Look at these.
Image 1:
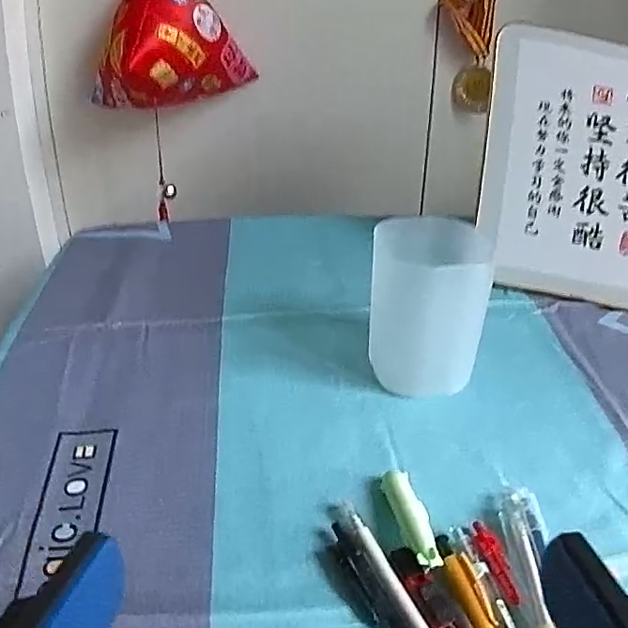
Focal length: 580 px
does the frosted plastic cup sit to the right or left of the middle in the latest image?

Right.

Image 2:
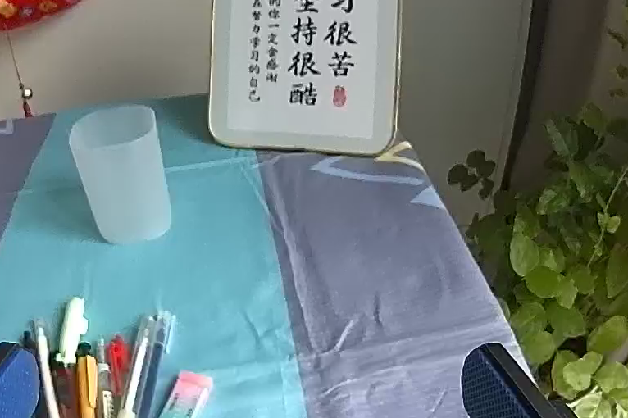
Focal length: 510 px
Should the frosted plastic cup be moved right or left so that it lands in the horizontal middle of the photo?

Right.

